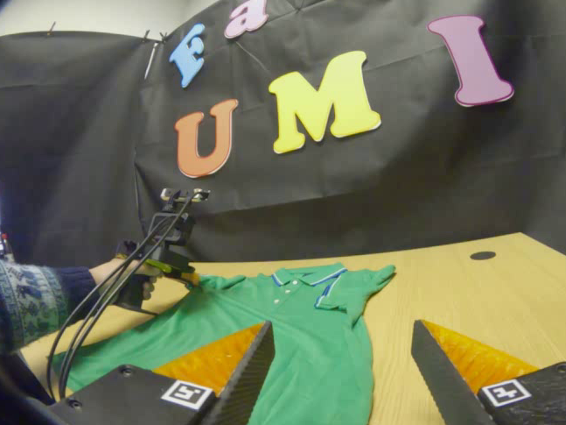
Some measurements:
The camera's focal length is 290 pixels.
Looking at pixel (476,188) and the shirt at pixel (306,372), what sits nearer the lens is the shirt at pixel (306,372).
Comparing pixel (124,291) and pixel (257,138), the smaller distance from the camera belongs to pixel (124,291).
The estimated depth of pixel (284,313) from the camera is 412 mm.
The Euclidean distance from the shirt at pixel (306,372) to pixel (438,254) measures 429 mm.
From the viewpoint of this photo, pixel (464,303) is 300 mm away.
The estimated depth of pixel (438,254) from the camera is 528 mm.
